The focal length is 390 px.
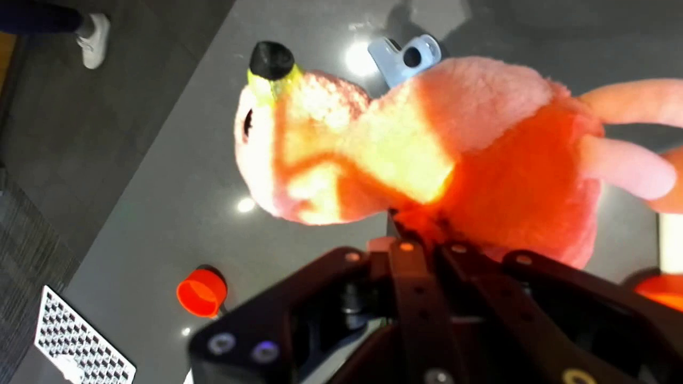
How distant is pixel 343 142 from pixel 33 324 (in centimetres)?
285.6

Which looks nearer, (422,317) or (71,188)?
(422,317)

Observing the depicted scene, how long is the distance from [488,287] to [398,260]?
0.095ft

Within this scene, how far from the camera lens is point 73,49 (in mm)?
1678

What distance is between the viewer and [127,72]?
1.60 m

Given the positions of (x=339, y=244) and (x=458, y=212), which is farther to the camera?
(x=339, y=244)

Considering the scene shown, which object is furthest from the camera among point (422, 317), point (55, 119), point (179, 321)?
point (55, 119)

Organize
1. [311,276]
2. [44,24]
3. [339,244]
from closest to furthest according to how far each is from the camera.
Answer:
[311,276], [339,244], [44,24]

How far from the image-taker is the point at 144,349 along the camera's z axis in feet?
2.56

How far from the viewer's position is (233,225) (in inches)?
24.56

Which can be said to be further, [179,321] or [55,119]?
[55,119]

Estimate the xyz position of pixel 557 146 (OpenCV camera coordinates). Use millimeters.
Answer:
(74, -16, 134)

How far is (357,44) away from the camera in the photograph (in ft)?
1.59

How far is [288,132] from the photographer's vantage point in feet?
0.51

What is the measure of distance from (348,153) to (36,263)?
2.62 m

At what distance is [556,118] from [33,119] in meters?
2.35

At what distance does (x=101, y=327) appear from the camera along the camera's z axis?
0.82 meters

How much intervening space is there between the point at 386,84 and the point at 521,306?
424 millimetres

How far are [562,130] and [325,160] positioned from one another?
0.278 feet

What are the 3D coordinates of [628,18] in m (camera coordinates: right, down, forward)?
(0.281, -0.170, 0.384)

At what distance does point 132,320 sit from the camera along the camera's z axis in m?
0.77

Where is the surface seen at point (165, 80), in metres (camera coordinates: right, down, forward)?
(-0.691, -0.439, 1.536)

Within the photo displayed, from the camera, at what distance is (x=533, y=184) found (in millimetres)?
135
